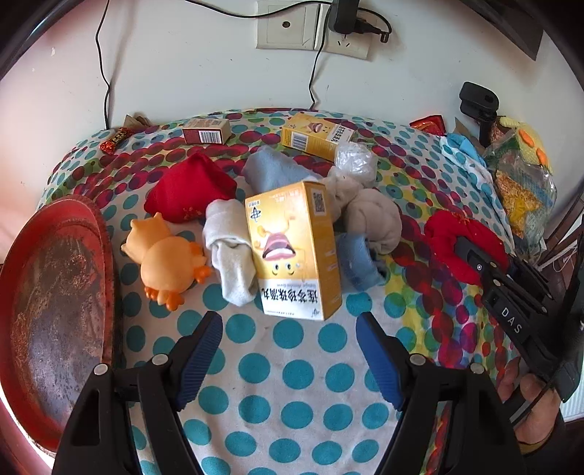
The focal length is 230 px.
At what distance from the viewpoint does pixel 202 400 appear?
13.9 centimetres

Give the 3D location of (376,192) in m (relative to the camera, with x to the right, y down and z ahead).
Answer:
(0.078, -0.054, 0.185)

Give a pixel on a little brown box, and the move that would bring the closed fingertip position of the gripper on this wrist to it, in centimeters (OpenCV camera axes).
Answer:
[206, 132], offset (-10.8, -19.5, 12.1)

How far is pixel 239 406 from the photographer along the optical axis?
0.140m

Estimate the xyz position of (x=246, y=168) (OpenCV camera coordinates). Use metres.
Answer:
(-0.042, -0.086, 0.213)

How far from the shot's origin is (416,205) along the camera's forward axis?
0.246 meters

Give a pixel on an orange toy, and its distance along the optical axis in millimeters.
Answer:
[164,262], 149 millimeters

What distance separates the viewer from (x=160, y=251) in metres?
0.151

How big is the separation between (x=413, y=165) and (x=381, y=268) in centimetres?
22.2

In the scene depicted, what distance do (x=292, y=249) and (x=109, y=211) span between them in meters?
0.248

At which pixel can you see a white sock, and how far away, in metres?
[229, 255], 0.149 metres

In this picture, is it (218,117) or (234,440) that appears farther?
(218,117)

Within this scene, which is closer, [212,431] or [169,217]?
[212,431]

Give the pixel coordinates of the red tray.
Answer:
[50,311]

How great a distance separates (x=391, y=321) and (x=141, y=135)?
44.8 centimetres

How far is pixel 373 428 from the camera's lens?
0.134 m

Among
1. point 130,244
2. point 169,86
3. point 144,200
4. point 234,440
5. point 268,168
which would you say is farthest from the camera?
point 169,86

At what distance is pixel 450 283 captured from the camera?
0.654 feet

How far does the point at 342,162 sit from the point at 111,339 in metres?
0.254

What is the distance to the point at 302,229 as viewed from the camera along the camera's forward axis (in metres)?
0.131

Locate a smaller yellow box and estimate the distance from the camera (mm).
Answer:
(315, 136), 246 mm

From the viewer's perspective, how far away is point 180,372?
67 millimetres
